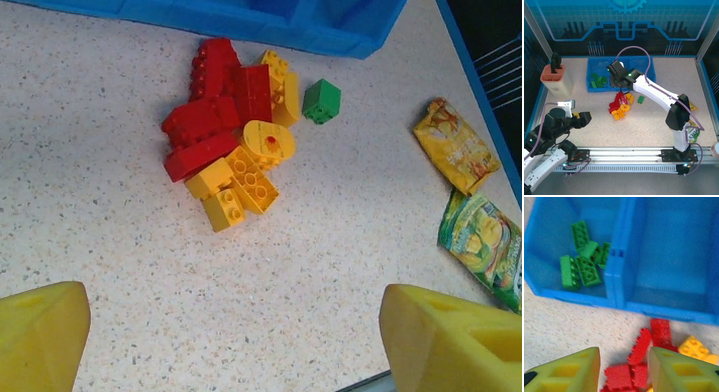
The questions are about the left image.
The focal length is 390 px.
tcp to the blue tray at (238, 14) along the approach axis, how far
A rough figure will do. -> 36 cm forward.
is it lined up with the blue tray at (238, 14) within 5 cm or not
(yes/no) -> Yes
